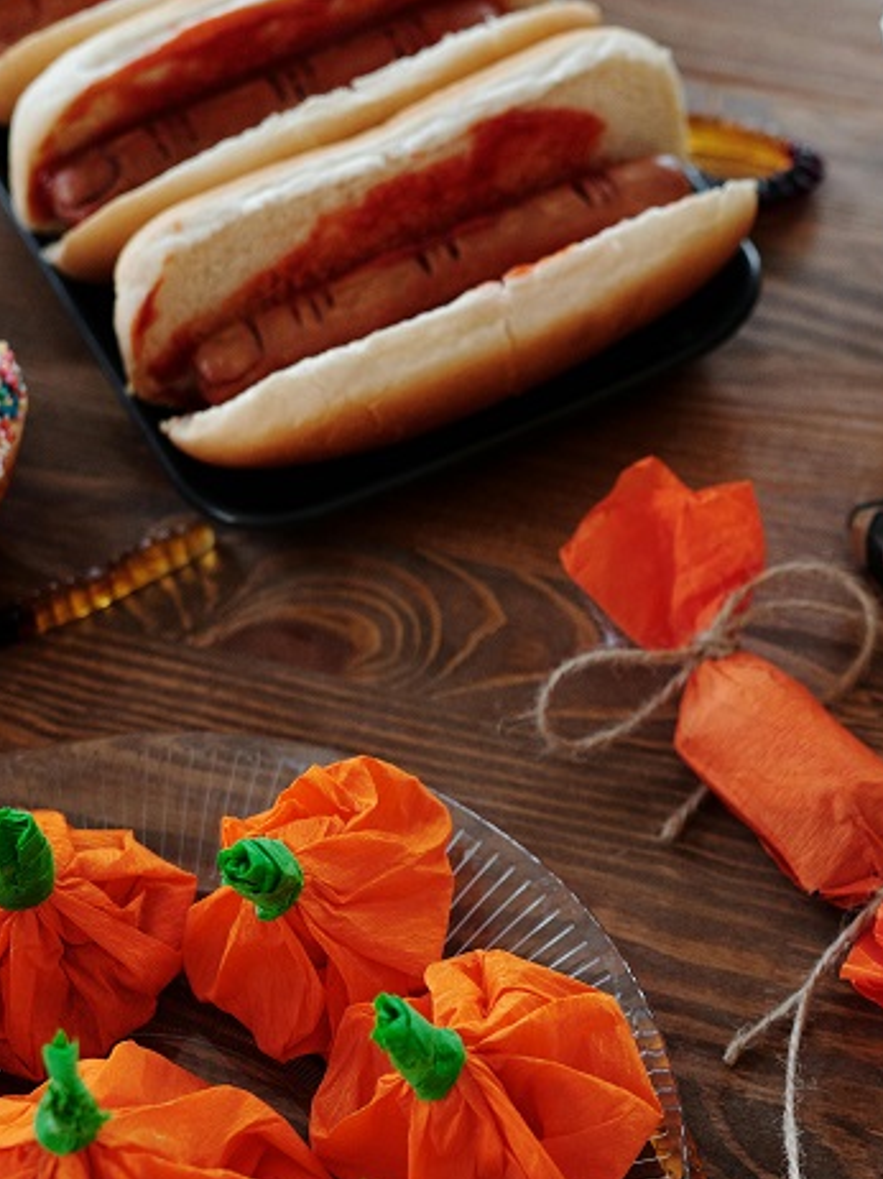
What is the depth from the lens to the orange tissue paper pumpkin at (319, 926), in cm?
71.3
